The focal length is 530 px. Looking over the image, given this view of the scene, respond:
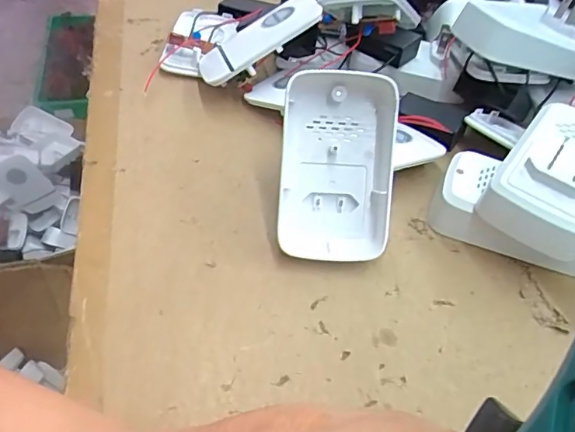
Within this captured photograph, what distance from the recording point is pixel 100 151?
0.335 metres

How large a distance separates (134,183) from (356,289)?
0.148m

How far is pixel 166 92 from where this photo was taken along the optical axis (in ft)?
1.293

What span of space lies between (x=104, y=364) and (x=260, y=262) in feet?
0.296

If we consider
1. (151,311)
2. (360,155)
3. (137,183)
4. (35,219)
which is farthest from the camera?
(35,219)

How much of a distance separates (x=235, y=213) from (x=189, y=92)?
13.6 centimetres

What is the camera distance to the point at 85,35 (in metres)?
1.622

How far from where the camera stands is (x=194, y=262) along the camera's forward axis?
0.279 m

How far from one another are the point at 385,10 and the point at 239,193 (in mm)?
164

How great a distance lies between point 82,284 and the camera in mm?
265

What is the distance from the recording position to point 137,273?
0.889 ft

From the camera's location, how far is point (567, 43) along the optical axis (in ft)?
1.156

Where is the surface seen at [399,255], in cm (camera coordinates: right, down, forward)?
(6.1, 2.1, 29.2)

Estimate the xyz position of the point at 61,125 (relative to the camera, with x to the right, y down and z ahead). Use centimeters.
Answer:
(-38.1, -15.3, 90.2)

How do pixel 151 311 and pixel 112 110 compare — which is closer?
pixel 151 311

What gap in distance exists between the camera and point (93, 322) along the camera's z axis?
25.1cm

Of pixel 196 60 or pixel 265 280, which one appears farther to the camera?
pixel 196 60

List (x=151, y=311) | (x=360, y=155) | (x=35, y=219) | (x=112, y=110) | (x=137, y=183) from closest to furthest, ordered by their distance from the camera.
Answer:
(x=151, y=311) → (x=360, y=155) → (x=137, y=183) → (x=112, y=110) → (x=35, y=219)

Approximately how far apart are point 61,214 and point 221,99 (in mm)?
517

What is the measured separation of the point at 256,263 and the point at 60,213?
623 mm

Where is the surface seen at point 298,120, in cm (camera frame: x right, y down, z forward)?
(0.6, -5.2, 28.9)

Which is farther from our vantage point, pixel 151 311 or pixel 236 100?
pixel 236 100

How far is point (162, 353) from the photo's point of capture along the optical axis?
0.244 meters
